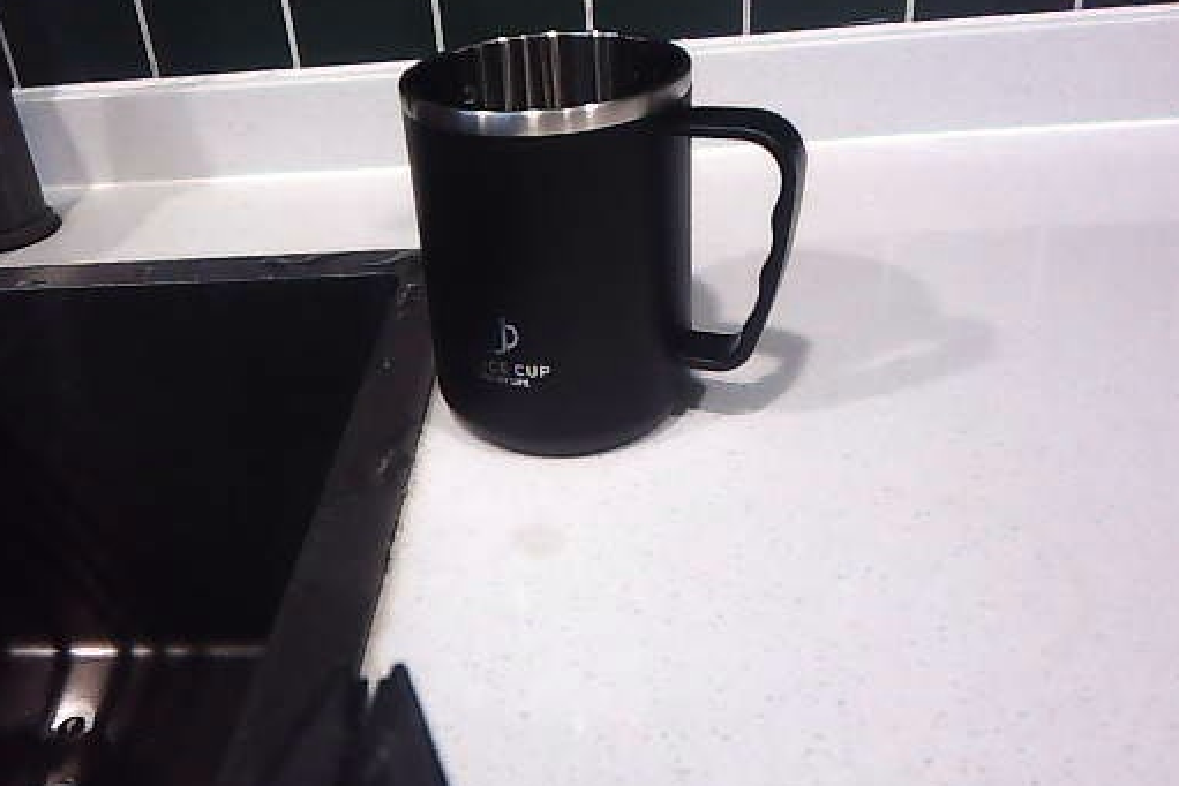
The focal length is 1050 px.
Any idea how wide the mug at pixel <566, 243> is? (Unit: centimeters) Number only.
10.8
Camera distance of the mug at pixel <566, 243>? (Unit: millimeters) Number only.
284
